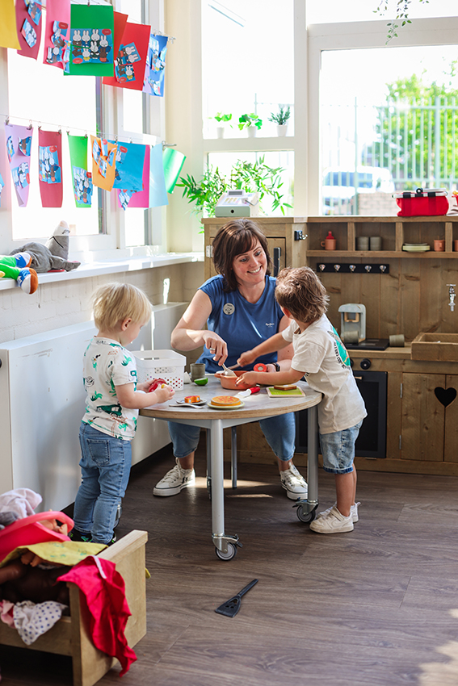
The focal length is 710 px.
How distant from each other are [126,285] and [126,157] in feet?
4.14

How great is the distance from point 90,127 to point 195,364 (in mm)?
1390

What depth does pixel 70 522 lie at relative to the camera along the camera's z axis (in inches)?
83.4

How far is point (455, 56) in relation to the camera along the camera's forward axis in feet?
12.9

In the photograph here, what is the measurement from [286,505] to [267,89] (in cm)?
243

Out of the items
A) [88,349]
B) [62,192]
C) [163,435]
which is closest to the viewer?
[88,349]

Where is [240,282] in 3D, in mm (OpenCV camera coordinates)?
(52, -279, 3266)

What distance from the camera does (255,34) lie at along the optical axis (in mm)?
4152

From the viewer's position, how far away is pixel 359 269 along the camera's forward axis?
4035 mm

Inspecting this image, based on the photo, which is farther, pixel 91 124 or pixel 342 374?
pixel 91 124

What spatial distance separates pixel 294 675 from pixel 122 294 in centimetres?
134

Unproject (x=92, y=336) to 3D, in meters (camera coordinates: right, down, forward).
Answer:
(-0.58, -0.03, 3.02)

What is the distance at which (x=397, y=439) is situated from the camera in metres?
3.64

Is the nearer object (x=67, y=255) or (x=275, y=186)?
(x=67, y=255)

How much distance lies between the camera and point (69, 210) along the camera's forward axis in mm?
3357

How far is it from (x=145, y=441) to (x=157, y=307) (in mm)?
748

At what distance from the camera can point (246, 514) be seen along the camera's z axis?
10.2 feet

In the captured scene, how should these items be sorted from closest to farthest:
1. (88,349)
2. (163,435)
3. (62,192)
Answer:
(88,349) → (62,192) → (163,435)

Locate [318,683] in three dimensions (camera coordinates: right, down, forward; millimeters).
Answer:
(240, 910, 1908)

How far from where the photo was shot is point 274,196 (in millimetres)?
4191

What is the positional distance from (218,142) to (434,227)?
1.37 m

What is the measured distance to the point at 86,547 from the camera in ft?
6.57

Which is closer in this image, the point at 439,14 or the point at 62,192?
the point at 62,192
